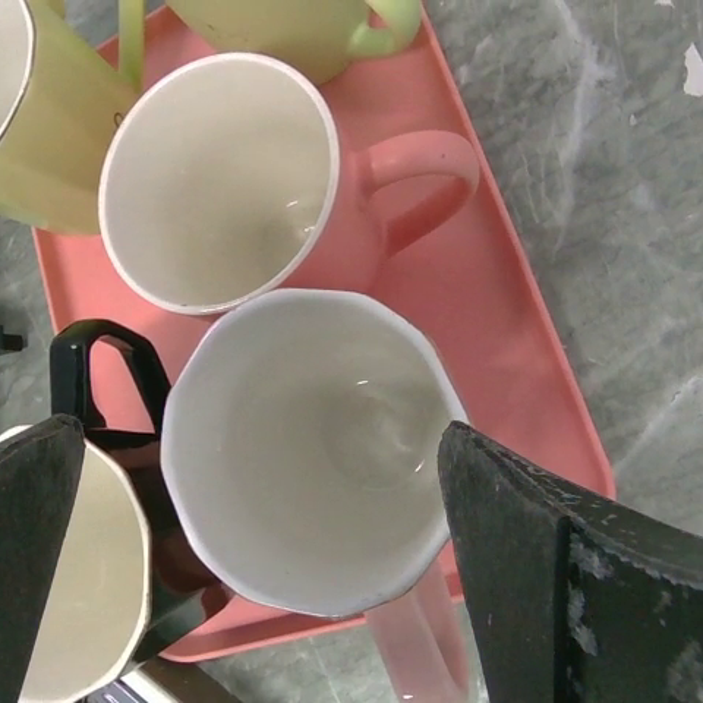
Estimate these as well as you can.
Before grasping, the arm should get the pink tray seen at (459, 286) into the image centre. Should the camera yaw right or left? right
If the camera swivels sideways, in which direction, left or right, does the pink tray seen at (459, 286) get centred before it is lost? right
